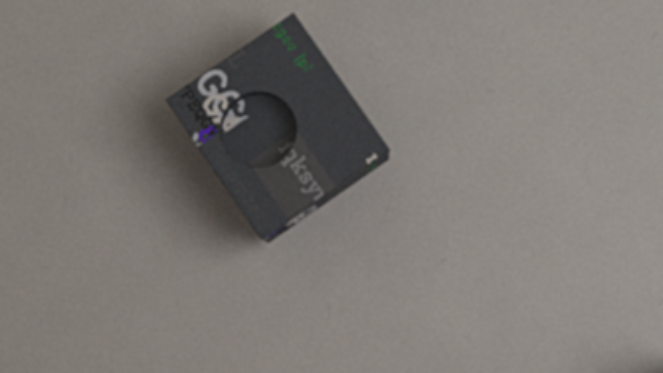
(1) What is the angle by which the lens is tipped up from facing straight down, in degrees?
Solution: 6°.
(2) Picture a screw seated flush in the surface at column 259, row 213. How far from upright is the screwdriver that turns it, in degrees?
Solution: 0°.
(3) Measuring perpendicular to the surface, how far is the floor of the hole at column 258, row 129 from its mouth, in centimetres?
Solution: 0.8 cm.
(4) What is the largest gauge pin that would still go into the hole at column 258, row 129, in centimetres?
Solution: 2.8 cm.
